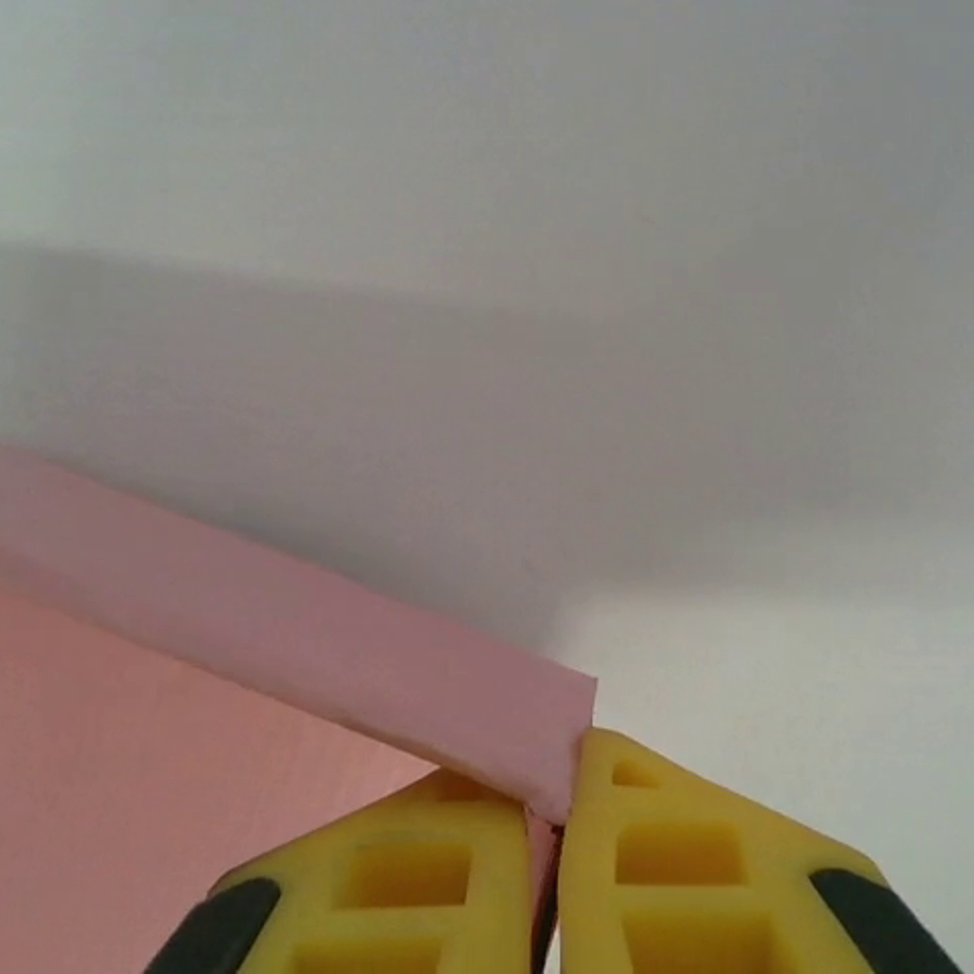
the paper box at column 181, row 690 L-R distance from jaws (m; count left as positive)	0.057
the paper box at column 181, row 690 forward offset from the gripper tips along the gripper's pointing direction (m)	0.031
